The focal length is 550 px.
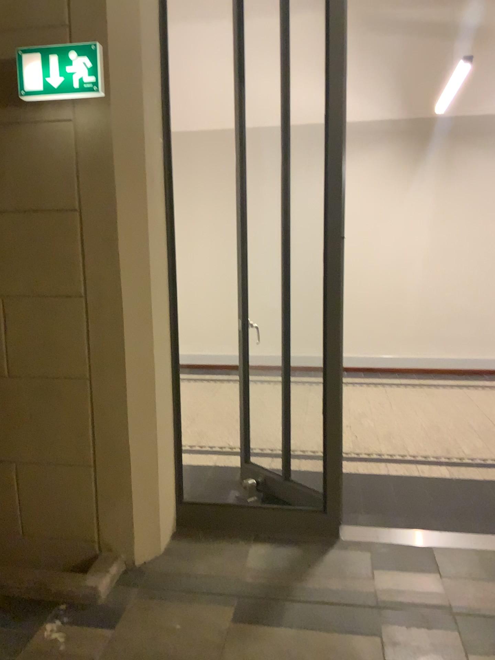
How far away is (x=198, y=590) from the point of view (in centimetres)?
243

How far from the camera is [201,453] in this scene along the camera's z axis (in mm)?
4031

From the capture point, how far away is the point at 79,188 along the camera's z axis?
8.08 ft

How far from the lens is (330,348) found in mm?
2766

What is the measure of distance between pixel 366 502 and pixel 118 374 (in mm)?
1683

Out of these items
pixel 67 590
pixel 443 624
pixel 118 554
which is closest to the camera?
pixel 443 624

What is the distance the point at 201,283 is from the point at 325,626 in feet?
5.52

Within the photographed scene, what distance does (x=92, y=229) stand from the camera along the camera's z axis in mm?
2477

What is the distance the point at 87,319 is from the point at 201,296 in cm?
63

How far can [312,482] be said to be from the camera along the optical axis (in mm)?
3398

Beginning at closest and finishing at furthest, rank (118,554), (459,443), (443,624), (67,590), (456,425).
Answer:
1. (443,624)
2. (67,590)
3. (118,554)
4. (459,443)
5. (456,425)

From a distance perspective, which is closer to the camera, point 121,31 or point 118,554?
point 121,31

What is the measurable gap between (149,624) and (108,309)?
133cm

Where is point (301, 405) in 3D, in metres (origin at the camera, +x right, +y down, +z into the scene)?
(0.42, 0.62, 4.14)

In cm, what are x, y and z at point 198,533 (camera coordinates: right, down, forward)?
(-25, 111, 289)

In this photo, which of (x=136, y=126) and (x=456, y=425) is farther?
(x=456, y=425)

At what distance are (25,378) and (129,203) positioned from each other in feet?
3.19

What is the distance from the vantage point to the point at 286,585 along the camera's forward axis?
8.08 ft

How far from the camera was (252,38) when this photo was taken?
372 centimetres

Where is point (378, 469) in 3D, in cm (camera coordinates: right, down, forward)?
(90, 100, 374)

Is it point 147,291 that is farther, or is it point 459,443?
point 459,443

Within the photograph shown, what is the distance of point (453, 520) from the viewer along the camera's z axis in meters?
3.01

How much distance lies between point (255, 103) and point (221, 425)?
2372 mm
